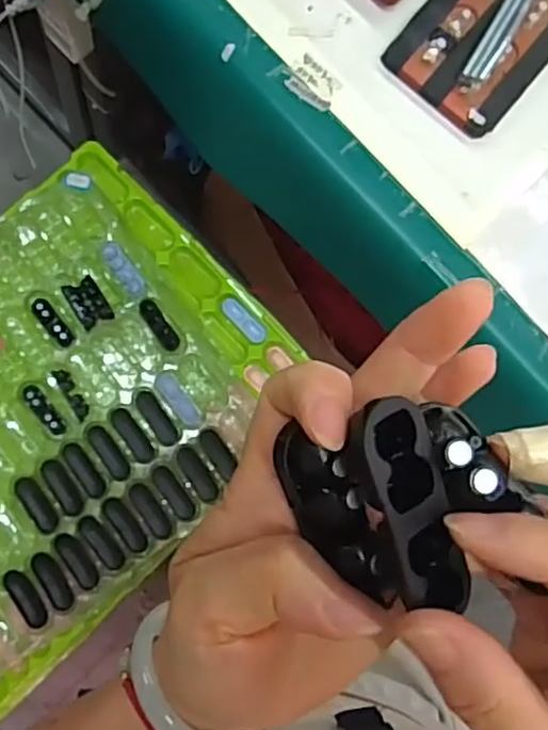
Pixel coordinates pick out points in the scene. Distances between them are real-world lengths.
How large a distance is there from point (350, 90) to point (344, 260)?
0.441 feet

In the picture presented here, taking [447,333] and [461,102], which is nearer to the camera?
[447,333]

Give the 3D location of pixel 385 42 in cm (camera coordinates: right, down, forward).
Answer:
(8.6, -25.3, 54.8)

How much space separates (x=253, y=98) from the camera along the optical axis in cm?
54.3

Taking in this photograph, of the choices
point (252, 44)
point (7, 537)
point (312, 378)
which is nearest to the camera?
point (312, 378)

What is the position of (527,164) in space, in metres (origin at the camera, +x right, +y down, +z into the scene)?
(0.196, -0.156, 0.553)

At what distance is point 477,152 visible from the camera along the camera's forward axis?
546 mm

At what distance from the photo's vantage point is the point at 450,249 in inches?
21.21

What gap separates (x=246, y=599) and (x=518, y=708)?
0.236ft

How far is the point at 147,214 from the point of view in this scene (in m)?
0.81

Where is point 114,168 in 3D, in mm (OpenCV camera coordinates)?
(-187, -230, 799)

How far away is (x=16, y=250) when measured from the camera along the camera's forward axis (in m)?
0.76

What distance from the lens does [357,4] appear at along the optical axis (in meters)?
0.55

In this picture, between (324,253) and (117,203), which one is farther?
(117,203)

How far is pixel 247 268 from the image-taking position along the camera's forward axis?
105.4 centimetres

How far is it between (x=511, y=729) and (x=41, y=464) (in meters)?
0.64

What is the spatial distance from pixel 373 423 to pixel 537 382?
1.373 feet

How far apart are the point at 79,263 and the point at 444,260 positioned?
42.8cm

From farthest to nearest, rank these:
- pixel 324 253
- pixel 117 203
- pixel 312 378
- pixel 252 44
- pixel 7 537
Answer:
pixel 117 203 > pixel 7 537 > pixel 324 253 > pixel 252 44 > pixel 312 378

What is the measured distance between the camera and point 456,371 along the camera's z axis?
0.21 meters

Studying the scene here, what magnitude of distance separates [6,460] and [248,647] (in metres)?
0.60

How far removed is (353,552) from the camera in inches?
7.58

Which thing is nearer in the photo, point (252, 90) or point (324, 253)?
point (252, 90)
